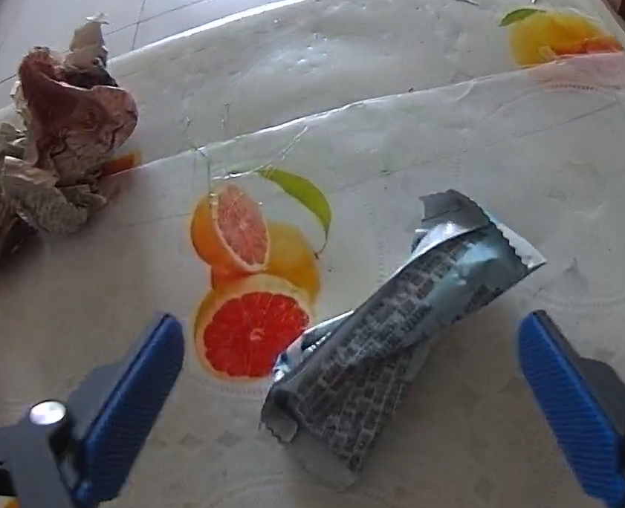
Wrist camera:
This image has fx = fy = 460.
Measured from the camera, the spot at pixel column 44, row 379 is 6.5 inches away.
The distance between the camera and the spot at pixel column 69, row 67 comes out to 6.2 inches.
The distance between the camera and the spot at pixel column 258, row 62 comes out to 7.6 inches.
